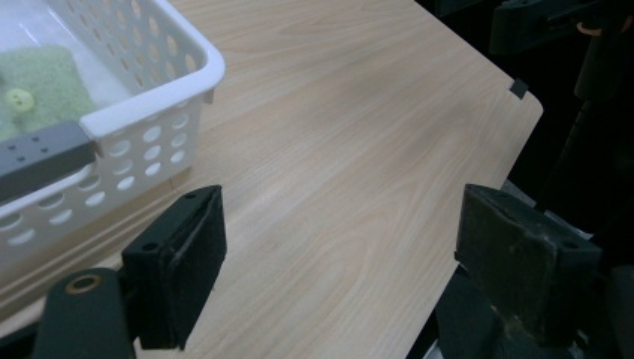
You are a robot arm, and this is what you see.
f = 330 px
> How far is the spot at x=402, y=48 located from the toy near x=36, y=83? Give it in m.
Just about 0.354 meters.
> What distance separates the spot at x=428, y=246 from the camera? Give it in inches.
About 9.4 inches from the camera.
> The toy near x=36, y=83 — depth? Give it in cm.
The camera is 15.2 centimeters from the toy near x=36, y=83.
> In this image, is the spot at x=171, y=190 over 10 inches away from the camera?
No
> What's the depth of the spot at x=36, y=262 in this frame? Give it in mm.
That's 149 millimeters.
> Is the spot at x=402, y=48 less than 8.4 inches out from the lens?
No
